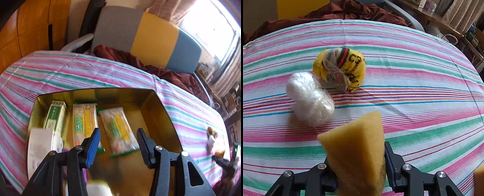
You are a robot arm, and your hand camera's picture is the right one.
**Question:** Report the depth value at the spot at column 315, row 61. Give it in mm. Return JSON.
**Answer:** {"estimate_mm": 131}

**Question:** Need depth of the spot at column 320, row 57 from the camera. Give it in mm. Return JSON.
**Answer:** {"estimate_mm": 134}

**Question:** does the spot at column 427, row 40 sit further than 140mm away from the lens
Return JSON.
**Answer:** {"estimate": true}

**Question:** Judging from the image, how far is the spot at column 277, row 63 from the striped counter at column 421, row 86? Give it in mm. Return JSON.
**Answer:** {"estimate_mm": 269}

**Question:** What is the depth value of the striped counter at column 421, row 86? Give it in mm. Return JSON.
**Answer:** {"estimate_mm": 188}

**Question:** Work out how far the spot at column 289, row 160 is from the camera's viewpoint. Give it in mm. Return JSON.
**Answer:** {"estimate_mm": 98}

